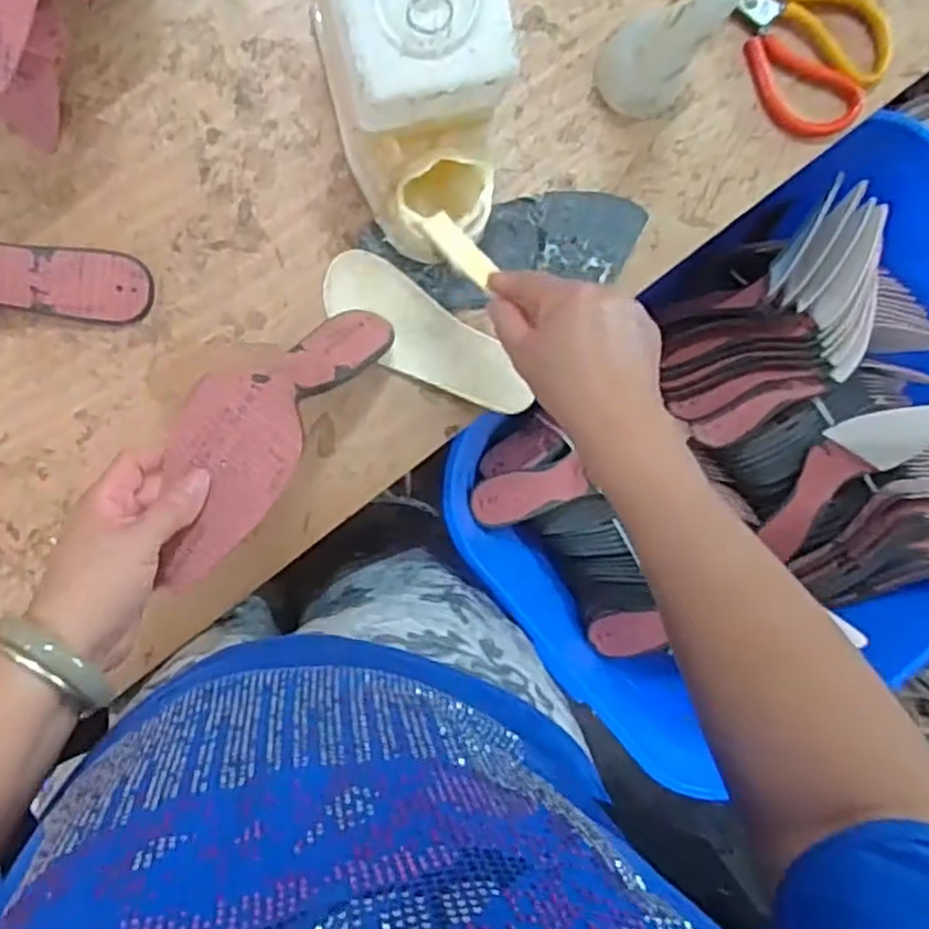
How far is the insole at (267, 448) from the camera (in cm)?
50.5
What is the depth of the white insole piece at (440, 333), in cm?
59.9
